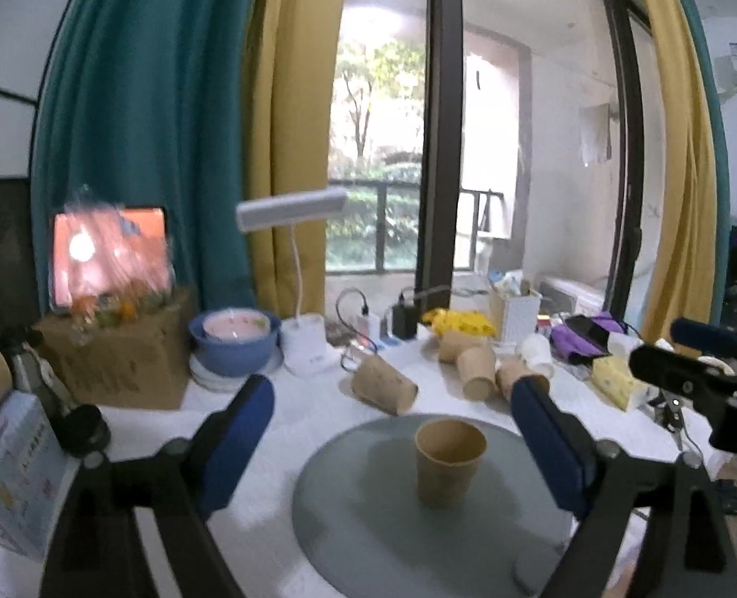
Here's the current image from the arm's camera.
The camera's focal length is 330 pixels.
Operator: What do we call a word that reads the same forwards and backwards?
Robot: It is called a palindrome.
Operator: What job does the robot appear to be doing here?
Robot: It seems to be handling paper cups, perhaps about to pick up the one standing upright.
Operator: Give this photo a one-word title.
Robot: Cups
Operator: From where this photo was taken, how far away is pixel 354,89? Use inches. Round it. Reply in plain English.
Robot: The distance from the camera to pixel 354,89 is 26 inches.
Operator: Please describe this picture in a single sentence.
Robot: Dark gripper arms reach over a white-covered table by a window, where a brown paper cup stands on a round grey mat and various household items sit behind it.
